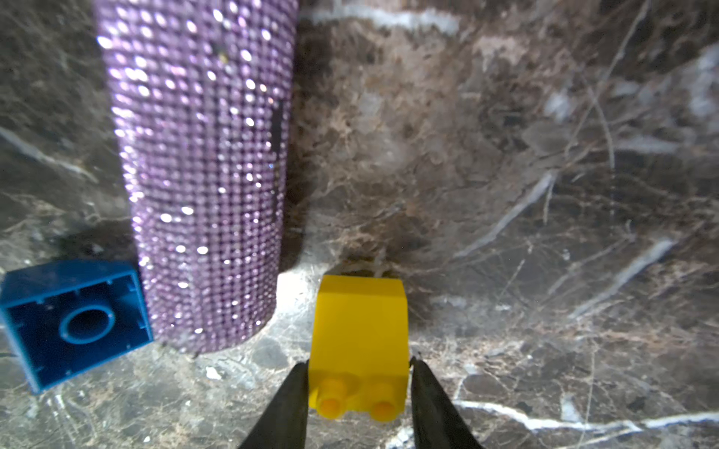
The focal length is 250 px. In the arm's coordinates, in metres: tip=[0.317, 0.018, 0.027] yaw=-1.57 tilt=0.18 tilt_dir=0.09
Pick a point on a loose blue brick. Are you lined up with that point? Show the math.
Loose blue brick: pixel (74, 323)
Spot straight below the gripper: (357, 374)
Gap right in the picture ≈ -0.103 m
Gap up in the picture ≈ 0.019 m
Picture right, in the arm's axes = (cos(yaw), sin(yaw)) = (cos(-1.57), sin(-1.57)) = (0.001, -1.000)
Picture up, in the arm's axes = (-sin(yaw), cos(yaw)) = (1.000, 0.001)
Move = gap right * picture right + gap up * picture up = -0.103 * (0.001, -1.000) + 0.019 * (1.000, 0.001) = (0.019, 0.103) m
Target = tip + move = (0.317, 0.018) + (0.019, 0.103) = (0.336, 0.121) m
Length of the move = sqrt(0.019^2 + 0.103^2) = 0.105 m
Lined up (within 0.02 m)? 0.105 >= 0.02, so no
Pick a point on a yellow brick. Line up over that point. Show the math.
Yellow brick: pixel (360, 339)
Spot straight below the gripper: (357, 374)
Gap right in the picture ≈ 0.001 m
Gap up in the picture ≈ 0.019 m
Picture right, in the arm's axes = (cos(yaw), sin(yaw)) = (cos(-1.57), sin(-1.57)) = (0.001, -1.000)
Picture up, in the arm's axes = (-sin(yaw), cos(yaw)) = (1.000, 0.001)
Move = gap right * picture right + gap up * picture up = 0.001 * (0.001, -1.000) + 0.019 * (1.000, 0.001) = (0.019, -0.001) m
Target = tip + move = (0.317, 0.018) + (0.019, -0.001) = (0.336, 0.017) m
Length of the move = sqrt(0.019^2 + (-0.001)^2) = 0.019 m
Lined up before the move (within 0.02 m)? 0.019 < 0.02, so yes
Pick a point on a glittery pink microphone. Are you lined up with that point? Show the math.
Glittery pink microphone: pixel (203, 168)
Spot straight below the gripper: (357, 374)
Gap right in the picture ≈ -0.032 m
Gap up in the picture ≈ 0.072 m
Picture right, in the arm's axes = (cos(yaw), sin(yaw)) = (cos(-1.57), sin(-1.57)) = (0.001, -1.000)
Picture up, in the arm's axes = (-sin(yaw), cos(yaw)) = (1.000, 0.001)
Move = gap right * picture right + gap up * picture up = -0.032 * (0.001, -1.000) + 0.072 * (1.000, 0.001) = (0.072, 0.032) m
Target = tip + move = (0.317, 0.018) + (0.072, 0.032) = (0.389, 0.050) m
Length of the move = sqrt(0.072^2 + 0.032^2) = 0.079 m
Lined up (within 0.02 m)? 0.079 >= 0.02, so no
